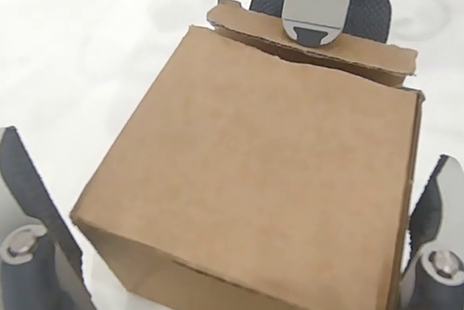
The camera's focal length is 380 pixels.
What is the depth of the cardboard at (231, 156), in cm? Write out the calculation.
Actual size ≈ 8.2 cm
Edge pixels: (130, 117), (405, 224)
Size in the image = √((405 − 130)² + (224 − 117)²) = 295 px
Depth = focal length × actual size / size in the image = 380 × 8.2 / 295 = 10.6 cm
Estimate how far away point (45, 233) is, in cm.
8.3
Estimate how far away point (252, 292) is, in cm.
9.5
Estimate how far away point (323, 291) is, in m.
0.092
